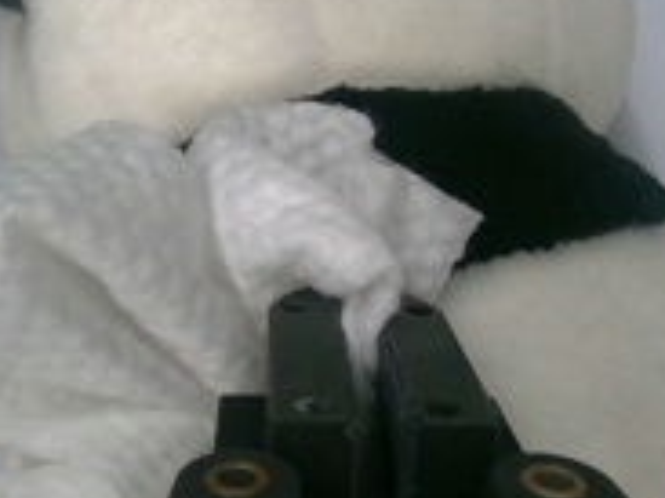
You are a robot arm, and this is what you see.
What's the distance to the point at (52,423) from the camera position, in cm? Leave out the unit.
11

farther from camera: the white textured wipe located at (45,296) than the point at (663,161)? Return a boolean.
false

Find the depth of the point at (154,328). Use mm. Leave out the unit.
110

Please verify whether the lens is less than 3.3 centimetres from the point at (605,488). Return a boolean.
false

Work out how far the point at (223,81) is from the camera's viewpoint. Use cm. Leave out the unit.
12

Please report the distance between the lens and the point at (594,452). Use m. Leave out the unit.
0.11

